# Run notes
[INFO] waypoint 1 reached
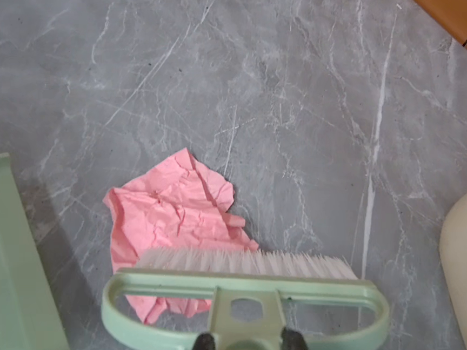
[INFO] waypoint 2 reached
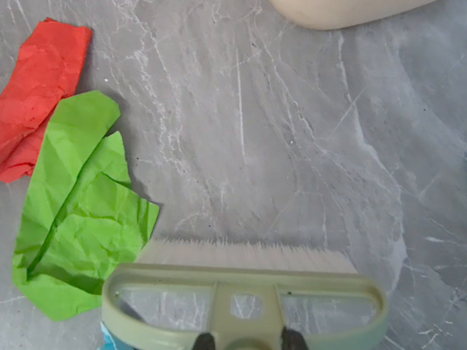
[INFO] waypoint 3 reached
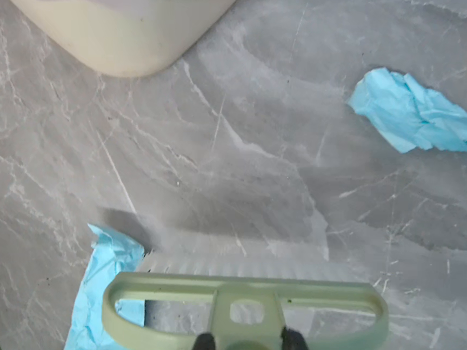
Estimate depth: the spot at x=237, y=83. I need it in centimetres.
around 24.5 centimetres

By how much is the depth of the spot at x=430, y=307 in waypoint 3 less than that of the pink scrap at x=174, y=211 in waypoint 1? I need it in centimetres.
5.8 centimetres

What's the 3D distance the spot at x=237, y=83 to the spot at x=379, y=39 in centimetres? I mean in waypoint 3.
around 10.4 centimetres

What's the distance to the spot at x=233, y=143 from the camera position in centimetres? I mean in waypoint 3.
around 23.6 centimetres

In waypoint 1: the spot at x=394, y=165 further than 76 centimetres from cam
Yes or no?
no

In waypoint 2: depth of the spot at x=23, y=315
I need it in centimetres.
around 19.1 centimetres

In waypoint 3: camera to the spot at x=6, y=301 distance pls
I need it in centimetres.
around 22.5 centimetres

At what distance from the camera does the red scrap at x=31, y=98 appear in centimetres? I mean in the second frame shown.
around 19.1 centimetres

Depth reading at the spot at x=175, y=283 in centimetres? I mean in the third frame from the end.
around 11.8 centimetres

